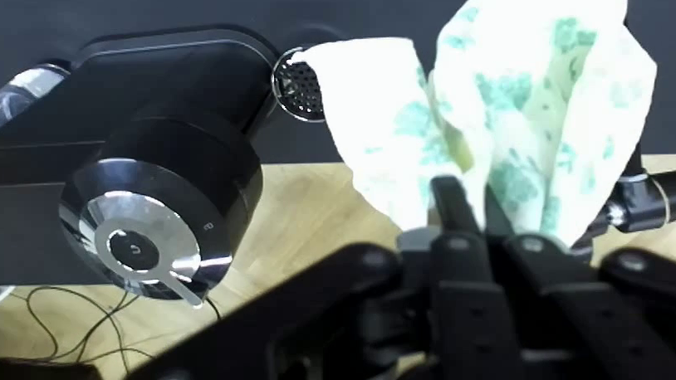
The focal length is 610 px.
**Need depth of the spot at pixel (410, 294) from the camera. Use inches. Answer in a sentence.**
The camera is separated from the spot at pixel (410, 294) by 4.8 inches.

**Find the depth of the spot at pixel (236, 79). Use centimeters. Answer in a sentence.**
The spot at pixel (236, 79) is at a depth of 63.3 centimeters.

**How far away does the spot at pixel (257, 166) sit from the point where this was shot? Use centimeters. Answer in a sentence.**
The camera sees the spot at pixel (257, 166) at a depth of 52.9 centimeters.

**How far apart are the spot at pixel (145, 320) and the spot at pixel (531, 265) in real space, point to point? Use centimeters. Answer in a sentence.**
From the spot at pixel (145, 320) to the spot at pixel (531, 265) it is 166.3 centimeters.

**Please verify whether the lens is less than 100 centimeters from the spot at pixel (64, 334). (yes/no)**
No

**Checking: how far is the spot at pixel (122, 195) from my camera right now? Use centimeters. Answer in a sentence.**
From the lens, the spot at pixel (122, 195) is about 44.9 centimeters away.

